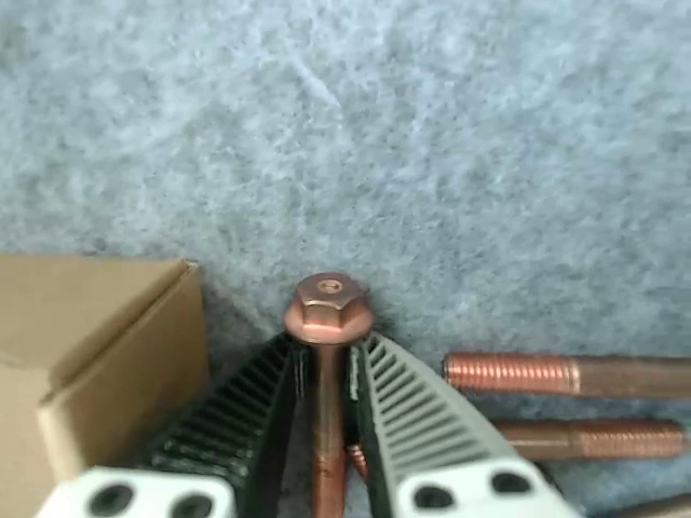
(1) What's the camera's distance to the cardboard box at [91, 345]?
(A) 1 inch
(B) 3 inches
(C) 2 inches
Solution: (B) 3 inches
(2) What's the camera's distance to the copper bolt at [326, 314]?
(A) 8 inches
(B) 4 inches
(C) 16 inches
(D) 2 inches
Solution: (B) 4 inches
(3) What's the camera's distance to the spot at [314, 411]?
(A) 13 inches
(B) 22 inches
(C) 5 inches
(D) 8 inches
Solution: (C) 5 inches
